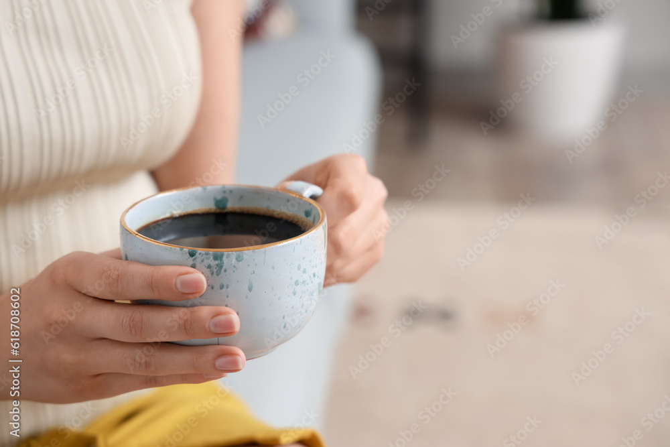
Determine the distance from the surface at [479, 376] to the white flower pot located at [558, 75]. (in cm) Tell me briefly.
About 112.4 centimeters.
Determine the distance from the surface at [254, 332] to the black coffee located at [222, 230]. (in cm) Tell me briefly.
About 6.8 centimeters.
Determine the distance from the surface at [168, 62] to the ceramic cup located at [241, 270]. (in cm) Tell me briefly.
About 25.9 centimeters.
